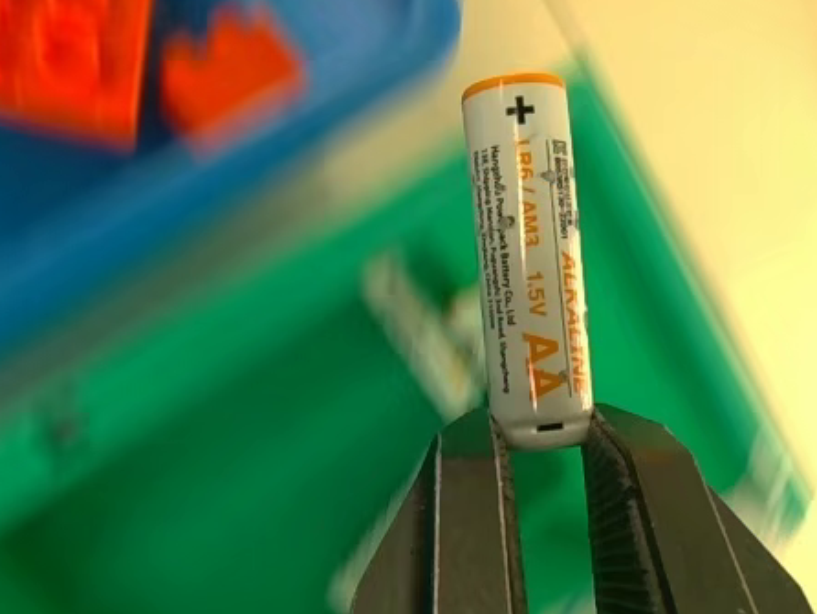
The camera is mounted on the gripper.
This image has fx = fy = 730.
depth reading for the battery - 9.2 cm
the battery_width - 1.3 cm
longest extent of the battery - 4.8 cm
